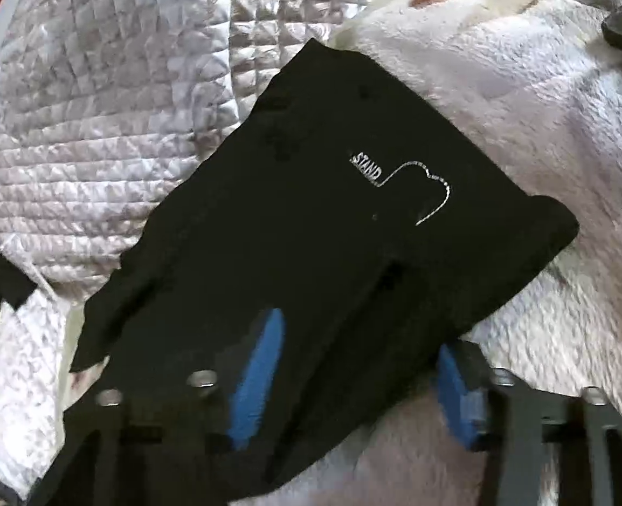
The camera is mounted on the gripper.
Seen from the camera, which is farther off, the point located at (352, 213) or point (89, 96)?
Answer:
Comparing point (89, 96) and the point located at (352, 213), the more distant object is point (89, 96).
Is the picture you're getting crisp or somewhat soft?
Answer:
Somewhat soft and blurry.
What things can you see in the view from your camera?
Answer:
Black garment, shiny quilted cover, fuzzy pale blanket, gripper fingers.
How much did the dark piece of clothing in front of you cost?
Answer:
Can't tell from the photo.
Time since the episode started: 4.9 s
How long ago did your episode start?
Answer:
4.9 seconds ago.
